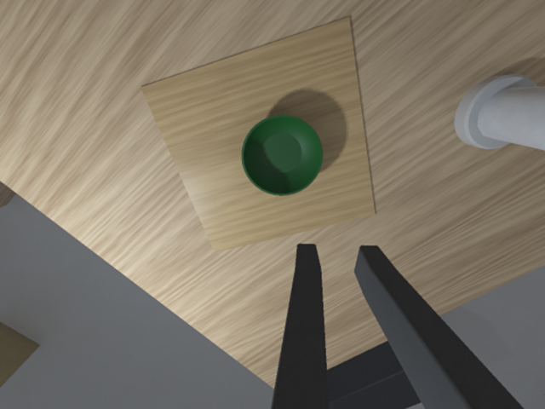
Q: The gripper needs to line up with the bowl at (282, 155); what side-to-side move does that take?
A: With respect to the gripper tips, the lateral displacement of the bowl is 0.019 metres left.
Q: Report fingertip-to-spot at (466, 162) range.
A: The spot at (466, 162) sits 0.364 metres from the gripper's fingertips.
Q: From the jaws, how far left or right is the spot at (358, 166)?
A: The left-right offset of the spot at (358, 166) with respect to the end effector is 0.094 metres right.
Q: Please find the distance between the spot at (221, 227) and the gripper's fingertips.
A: Right now, the spot at (221, 227) is 0.314 metres from the gripper tips.
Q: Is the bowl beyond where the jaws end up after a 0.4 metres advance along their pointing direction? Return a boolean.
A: false
